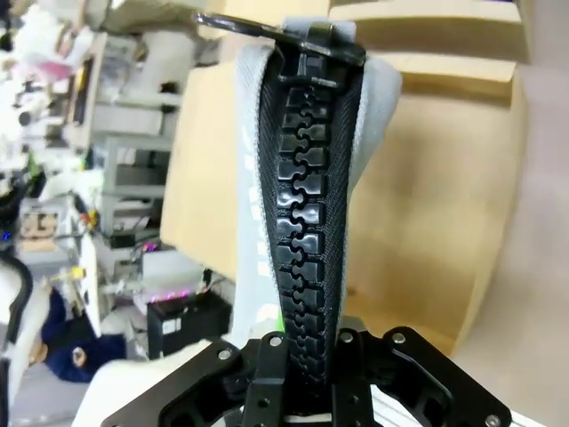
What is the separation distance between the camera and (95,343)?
6.658ft

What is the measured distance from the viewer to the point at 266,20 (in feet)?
1.023

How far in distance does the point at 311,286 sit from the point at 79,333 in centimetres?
255.8

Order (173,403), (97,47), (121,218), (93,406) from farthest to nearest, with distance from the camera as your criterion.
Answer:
1. (121,218)
2. (97,47)
3. (93,406)
4. (173,403)

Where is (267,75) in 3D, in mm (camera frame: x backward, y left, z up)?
(-91, 5, 44)

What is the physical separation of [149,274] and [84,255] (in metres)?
0.451

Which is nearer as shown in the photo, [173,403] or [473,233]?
[173,403]

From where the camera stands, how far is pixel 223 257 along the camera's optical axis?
357 mm

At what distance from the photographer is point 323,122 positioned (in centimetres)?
8.6

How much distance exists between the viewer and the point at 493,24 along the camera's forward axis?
0.165m

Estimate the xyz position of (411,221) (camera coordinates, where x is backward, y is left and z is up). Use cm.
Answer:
(-31.0, -12.7, -0.1)

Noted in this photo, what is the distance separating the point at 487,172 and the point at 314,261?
0.803 ft

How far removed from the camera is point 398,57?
0.723 feet

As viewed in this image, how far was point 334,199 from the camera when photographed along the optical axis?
87 millimetres

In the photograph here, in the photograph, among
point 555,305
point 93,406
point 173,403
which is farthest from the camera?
point 93,406

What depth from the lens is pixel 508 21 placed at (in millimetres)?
155

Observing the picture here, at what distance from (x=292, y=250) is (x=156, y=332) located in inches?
78.63

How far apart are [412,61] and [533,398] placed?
0.327 m

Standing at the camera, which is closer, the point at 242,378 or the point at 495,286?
the point at 242,378

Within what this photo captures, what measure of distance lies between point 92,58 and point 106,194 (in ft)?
2.517

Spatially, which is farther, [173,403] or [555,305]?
[555,305]

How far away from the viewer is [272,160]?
0.090m

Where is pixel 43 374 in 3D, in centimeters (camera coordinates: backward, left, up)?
(-237.9, 246.7, -157.5)
